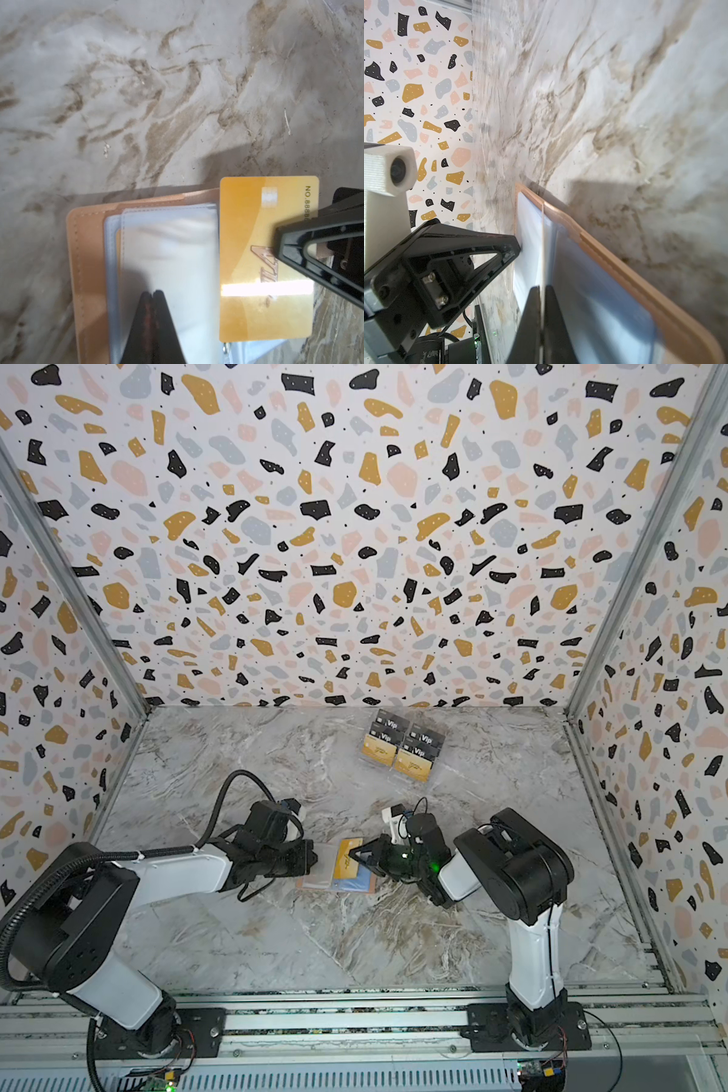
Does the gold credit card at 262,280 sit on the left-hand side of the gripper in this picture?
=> no
